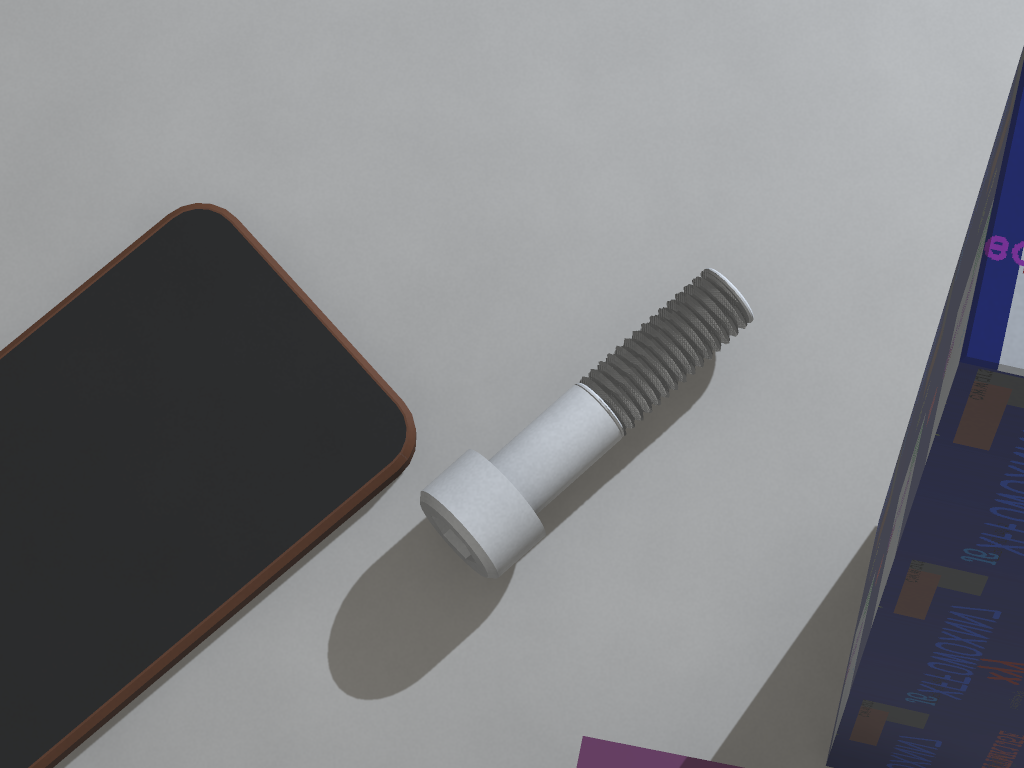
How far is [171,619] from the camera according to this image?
2.848ft

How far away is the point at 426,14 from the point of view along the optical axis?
0.916 meters

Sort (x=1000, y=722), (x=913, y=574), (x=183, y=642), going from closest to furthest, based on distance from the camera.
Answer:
(x=913, y=574) < (x=1000, y=722) < (x=183, y=642)

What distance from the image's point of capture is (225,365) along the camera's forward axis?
0.884m

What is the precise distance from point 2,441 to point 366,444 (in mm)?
79

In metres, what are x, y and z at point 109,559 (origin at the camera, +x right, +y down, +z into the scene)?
(-0.086, 0.038, 0.872)

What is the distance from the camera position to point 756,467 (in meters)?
0.885

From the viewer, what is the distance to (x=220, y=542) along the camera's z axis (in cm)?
87.3

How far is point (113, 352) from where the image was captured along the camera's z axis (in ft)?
2.904

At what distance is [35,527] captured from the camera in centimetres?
87.4

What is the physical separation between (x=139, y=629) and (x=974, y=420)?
302 mm

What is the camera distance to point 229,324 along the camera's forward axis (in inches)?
34.91

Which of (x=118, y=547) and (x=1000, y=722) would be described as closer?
(x=1000, y=722)

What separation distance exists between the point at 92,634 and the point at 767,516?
0.484 ft

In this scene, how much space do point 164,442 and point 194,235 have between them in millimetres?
48

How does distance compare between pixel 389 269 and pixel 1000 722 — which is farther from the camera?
pixel 389 269

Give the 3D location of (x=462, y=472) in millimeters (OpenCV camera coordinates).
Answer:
(-10, 19, 862)
